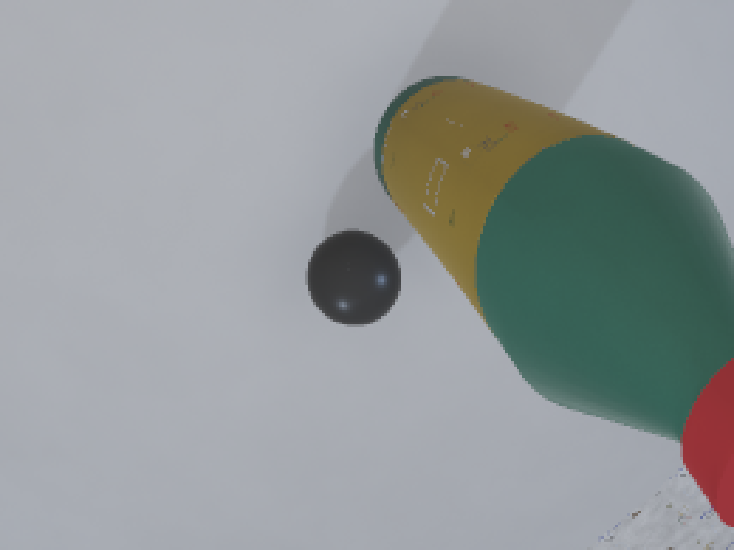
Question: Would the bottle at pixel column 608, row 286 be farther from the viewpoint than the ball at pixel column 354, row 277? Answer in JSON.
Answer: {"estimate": false}

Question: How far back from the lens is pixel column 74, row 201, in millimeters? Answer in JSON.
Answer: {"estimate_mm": 251}

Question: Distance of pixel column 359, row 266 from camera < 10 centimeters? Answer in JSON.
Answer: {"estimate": false}

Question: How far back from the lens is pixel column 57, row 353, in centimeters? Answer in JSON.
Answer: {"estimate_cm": 27.6}

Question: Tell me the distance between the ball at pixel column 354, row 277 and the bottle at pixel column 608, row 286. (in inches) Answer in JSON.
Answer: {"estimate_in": 5.4}

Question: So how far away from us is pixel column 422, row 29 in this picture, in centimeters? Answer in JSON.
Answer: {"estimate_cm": 25.4}

